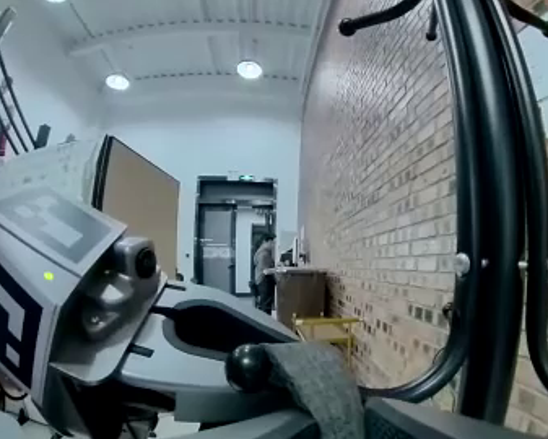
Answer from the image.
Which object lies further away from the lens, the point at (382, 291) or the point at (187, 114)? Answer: The point at (187, 114)
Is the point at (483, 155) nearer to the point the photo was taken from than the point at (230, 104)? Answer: Yes
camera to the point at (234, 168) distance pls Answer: 5.55 m
